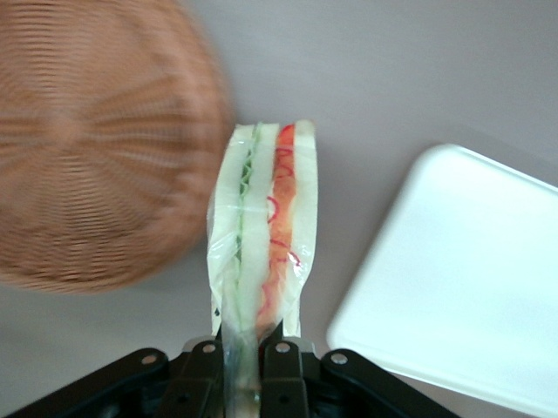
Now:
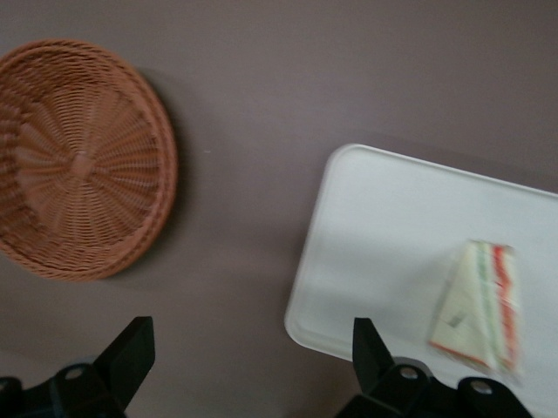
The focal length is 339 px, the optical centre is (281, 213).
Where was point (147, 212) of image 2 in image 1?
[170, 202]
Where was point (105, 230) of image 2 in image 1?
[103, 222]
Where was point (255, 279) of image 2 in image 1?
hidden
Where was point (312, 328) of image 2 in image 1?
[359, 339]
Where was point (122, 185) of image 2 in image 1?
[130, 164]
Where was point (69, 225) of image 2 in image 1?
[45, 211]
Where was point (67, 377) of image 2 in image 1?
on the gripper
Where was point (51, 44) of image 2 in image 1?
out of view
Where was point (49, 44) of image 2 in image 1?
out of view
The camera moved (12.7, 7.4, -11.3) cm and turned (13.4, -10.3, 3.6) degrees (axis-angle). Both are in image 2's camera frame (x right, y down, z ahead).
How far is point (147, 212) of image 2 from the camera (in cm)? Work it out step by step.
In image 1: (170, 202)
Lens distortion: small
Without the rotation = (170, 202) rotated by (-13.4, 10.3, -3.6) degrees = (235, 286)
Disparity in x = 235 - 147 = 88 px
Pixels from centre = 235 - 281 = -46 px
Depth = (focal length × move right - pixels from centre × move ahead) / disparity = (339 × 12.7 - (-46) × (-11.3)) / 88 = (4305.3 - 519.8) / 88 = 3785.5 / 88 = 43.0 cm
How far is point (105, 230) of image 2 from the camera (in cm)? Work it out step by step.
In image 1: (103, 222)
Lens distortion: small
Without the rotation = (103, 222) rotated by (-13.4, 10.3, -3.6) degrees = (173, 309)
Disparity in y = 309 - 230 = 79 px
Pixels from centre = 309 - 213 = 96 px
Depth = (focal length × move down - pixels from centre × move ahead) / disparity = (339 × 7.4 - 96 × (-11.3)) / 79 = (2508.6 - (-1084.8)) / 79 = 3593.4 / 79 = 45.5 cm
